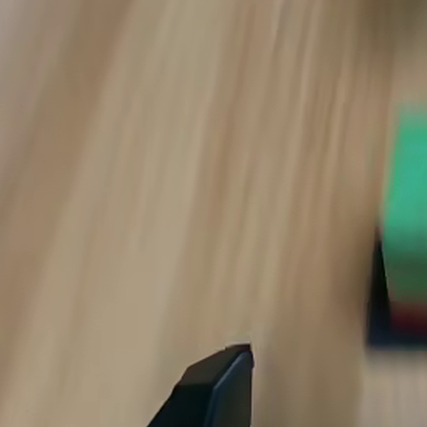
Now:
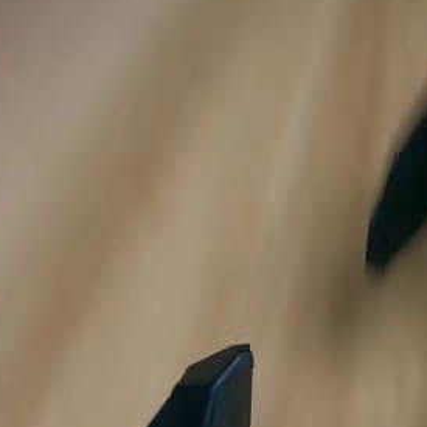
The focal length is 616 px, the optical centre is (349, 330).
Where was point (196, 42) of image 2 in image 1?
out of view
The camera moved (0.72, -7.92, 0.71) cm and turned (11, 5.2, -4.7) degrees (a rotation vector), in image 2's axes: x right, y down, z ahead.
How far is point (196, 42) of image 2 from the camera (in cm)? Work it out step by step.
Same point in image 1: out of view, so can't triangulate
Estimated depth ≈ 41.5 cm
